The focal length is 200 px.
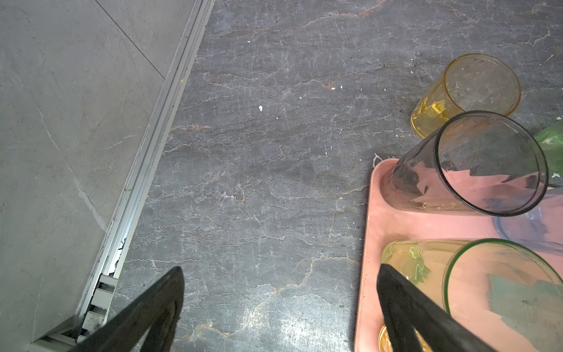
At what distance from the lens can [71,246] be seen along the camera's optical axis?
30.5 cm

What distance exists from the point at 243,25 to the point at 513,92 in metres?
0.421

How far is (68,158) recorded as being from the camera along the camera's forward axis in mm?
278

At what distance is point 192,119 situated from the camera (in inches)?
13.59

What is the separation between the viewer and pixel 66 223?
0.959ft

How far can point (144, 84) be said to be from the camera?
377 millimetres

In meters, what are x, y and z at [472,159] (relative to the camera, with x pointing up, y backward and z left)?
(0.008, -0.203, -0.197)

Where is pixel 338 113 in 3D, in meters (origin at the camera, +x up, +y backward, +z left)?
(0.084, -0.330, -0.096)

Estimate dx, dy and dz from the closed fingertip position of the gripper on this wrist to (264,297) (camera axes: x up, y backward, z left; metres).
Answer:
(-0.116, -0.177, 0.022)

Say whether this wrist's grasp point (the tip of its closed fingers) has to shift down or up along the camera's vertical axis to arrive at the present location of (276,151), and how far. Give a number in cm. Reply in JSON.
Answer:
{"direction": "up", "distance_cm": 7.6}

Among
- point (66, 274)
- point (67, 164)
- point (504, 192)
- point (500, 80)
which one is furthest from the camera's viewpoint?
point (66, 274)

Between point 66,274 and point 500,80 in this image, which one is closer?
point 500,80

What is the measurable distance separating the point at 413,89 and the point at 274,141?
0.817 feet

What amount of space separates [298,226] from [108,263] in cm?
30.8

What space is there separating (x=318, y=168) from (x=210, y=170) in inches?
6.81

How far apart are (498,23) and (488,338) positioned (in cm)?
47.3

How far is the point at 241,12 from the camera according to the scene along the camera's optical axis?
39.6cm

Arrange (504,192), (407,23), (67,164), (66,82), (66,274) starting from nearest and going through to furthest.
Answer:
(504,192)
(66,82)
(67,164)
(66,274)
(407,23)

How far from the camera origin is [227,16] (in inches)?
15.59

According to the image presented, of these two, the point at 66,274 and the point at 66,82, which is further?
the point at 66,274

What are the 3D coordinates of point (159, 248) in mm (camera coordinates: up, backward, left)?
(-114, -297, 183)

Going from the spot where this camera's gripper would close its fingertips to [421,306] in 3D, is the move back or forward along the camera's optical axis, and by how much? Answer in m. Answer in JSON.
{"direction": "back", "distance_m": 0.026}

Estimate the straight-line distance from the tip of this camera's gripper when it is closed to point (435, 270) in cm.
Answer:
14.1

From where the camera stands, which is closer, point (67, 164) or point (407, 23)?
point (67, 164)

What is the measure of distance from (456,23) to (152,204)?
60.8 cm

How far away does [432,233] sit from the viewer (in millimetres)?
275

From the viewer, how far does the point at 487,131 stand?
0.177 meters
